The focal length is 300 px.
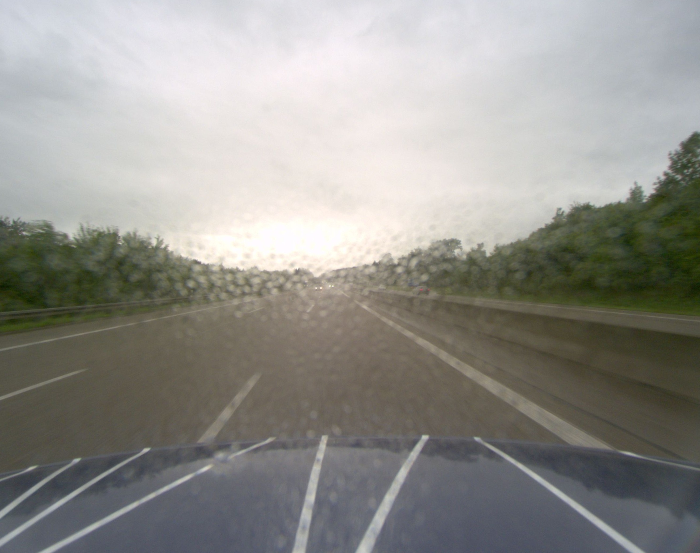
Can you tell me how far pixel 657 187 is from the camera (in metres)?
45.4

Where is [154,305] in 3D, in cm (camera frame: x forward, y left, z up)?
(2021, 1422, -212)

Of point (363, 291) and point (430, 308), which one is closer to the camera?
point (430, 308)

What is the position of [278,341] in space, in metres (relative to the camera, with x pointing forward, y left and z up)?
(8.82, 2.23, -1.98)

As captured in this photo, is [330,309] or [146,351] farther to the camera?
[330,309]

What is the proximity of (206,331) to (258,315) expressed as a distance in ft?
18.4

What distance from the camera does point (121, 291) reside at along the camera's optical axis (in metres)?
21.1

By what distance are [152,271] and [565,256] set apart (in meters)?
46.5

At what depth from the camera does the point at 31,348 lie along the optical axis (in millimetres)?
7918

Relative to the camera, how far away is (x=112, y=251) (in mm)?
21681

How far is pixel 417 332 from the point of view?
10.1m

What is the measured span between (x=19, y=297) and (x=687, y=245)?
47.1 meters

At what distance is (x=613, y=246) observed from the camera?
3079cm

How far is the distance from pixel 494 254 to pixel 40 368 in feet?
223

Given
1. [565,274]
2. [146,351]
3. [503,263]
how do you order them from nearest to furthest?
1. [146,351]
2. [565,274]
3. [503,263]

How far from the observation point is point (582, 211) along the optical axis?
2070 inches

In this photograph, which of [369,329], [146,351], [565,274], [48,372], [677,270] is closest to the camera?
[48,372]

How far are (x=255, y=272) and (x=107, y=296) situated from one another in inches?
1793

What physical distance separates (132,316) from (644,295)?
3944 cm

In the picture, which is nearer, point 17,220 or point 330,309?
point 330,309

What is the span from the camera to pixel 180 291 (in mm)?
32281

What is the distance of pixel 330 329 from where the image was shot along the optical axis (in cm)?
1091

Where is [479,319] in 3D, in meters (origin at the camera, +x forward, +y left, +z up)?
(9.48, -3.90, -1.33)
